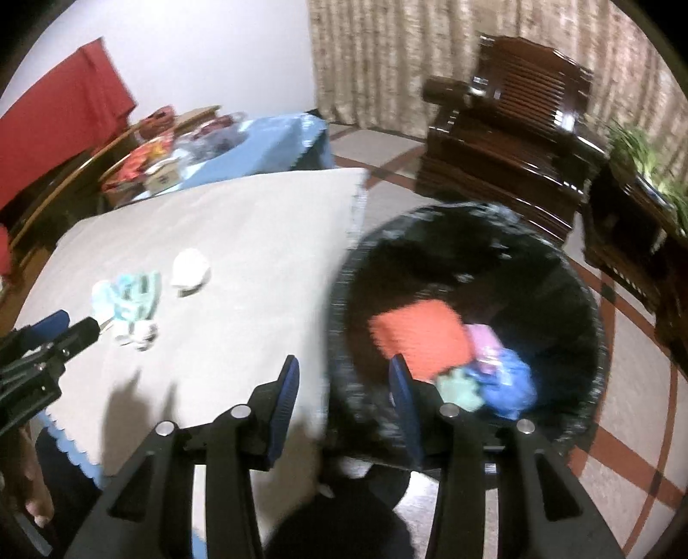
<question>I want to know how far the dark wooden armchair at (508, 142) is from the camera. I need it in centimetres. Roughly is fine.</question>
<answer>I'd say 100 cm.</answer>
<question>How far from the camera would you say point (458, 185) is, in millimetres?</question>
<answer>Looks like 1067 mm.</answer>
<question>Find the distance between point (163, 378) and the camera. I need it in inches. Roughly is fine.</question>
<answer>Roughly 10 in.</answer>
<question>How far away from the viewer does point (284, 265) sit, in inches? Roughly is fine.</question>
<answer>Depth: 13 in.</answer>
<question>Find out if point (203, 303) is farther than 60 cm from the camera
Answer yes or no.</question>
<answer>No</answer>
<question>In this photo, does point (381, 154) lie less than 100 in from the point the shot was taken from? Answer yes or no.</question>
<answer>Yes</answer>
